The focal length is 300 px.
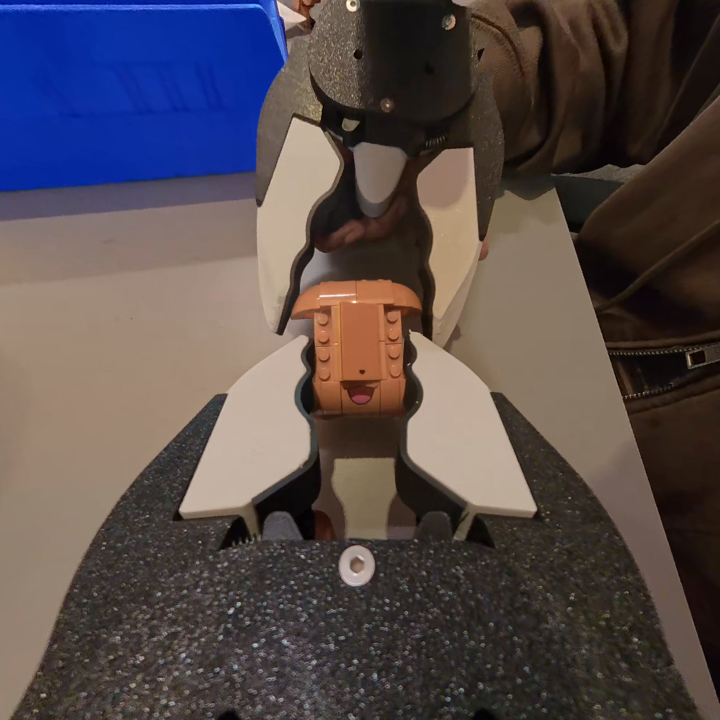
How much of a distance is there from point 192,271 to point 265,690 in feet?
0.775

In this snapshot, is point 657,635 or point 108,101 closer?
point 657,635

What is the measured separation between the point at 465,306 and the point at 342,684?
0.215 m

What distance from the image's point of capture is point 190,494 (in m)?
0.065

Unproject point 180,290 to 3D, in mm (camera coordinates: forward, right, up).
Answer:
(212, -126, 49)

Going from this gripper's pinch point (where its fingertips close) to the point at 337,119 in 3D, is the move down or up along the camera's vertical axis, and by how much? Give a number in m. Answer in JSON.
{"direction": "up", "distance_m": 0.100}

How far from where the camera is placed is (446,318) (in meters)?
0.139

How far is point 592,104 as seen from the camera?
0.755 feet

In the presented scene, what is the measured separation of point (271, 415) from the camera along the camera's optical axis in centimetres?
8.4

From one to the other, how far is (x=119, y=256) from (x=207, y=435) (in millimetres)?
218

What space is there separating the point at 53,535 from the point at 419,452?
19.7cm

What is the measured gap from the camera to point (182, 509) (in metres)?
0.062

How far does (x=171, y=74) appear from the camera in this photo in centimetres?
18.8

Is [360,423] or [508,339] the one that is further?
[508,339]

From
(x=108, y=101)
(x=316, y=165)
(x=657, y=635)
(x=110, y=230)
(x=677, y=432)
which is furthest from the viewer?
(x=110, y=230)

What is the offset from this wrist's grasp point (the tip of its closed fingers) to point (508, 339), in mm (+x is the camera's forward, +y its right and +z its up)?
(69, 106, 5)

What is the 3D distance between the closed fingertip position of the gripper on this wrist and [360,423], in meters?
0.062

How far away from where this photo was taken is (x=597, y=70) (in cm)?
21.6

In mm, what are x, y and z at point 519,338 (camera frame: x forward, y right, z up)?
(213, 113, 15)

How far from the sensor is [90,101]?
0.192m

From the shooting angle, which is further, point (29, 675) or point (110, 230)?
point (110, 230)

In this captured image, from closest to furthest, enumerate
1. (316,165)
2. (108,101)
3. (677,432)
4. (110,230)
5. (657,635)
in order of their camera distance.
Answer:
(657,635), (316,165), (677,432), (108,101), (110,230)

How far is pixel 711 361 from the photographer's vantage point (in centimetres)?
15.8

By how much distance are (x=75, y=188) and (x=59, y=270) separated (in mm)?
83

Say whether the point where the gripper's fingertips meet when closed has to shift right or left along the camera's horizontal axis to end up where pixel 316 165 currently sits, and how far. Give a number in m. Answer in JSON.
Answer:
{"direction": "left", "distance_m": 0.018}

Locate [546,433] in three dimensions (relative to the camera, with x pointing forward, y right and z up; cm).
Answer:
(18.8, 11.6, -4.6)

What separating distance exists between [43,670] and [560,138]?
14.29 inches
